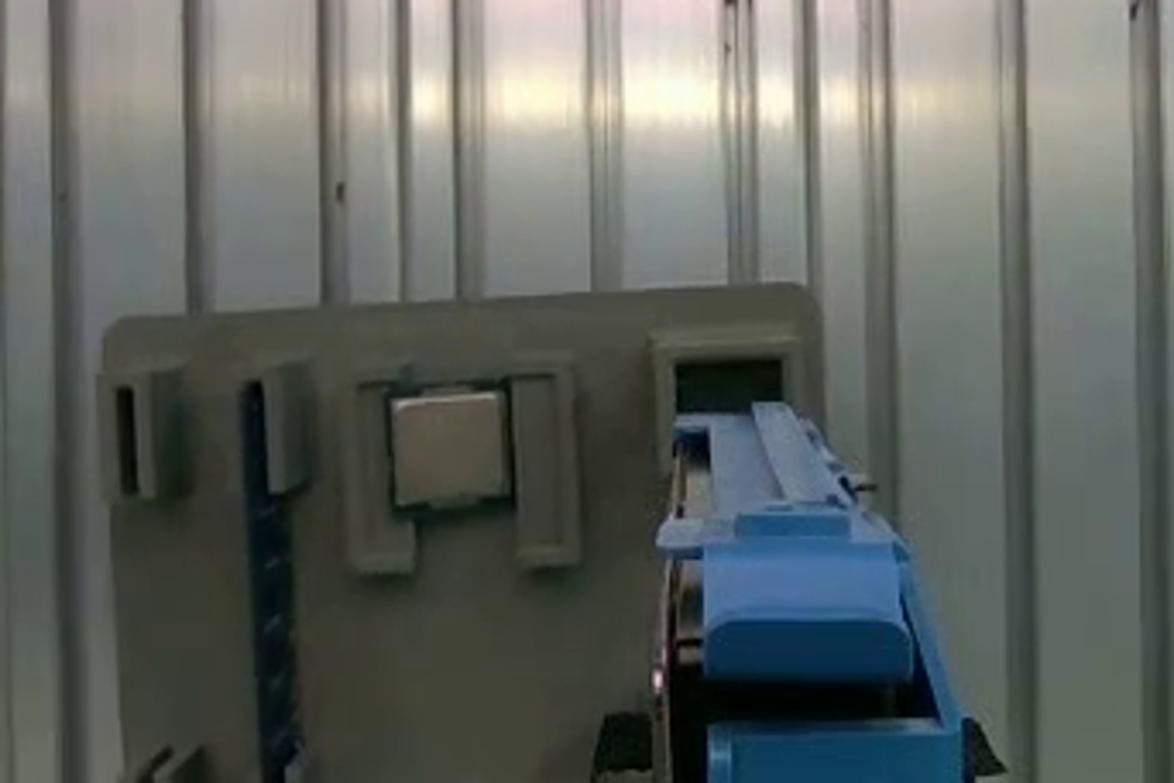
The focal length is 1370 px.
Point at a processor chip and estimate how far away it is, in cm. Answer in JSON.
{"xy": [451, 448], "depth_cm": 38.2}
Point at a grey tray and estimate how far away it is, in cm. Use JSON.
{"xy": [465, 733], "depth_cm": 39.1}
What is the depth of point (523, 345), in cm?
39.1
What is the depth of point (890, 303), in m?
0.403
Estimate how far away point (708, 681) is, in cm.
12.1
